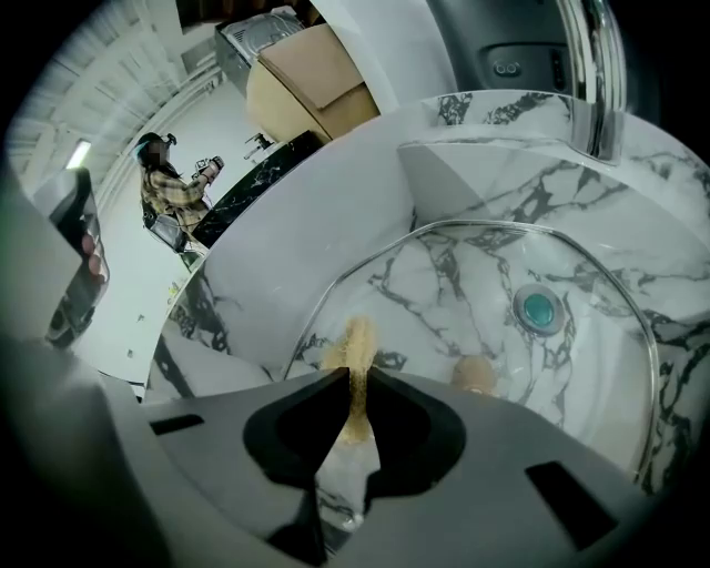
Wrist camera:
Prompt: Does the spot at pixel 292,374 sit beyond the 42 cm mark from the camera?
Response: Nope.

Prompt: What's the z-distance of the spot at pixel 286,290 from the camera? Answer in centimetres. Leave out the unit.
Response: 17.6

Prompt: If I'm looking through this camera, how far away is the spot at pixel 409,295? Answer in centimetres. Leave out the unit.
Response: 19.9

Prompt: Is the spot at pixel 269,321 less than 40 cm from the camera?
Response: Yep.

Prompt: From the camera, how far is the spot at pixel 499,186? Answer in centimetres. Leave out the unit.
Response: 11.3

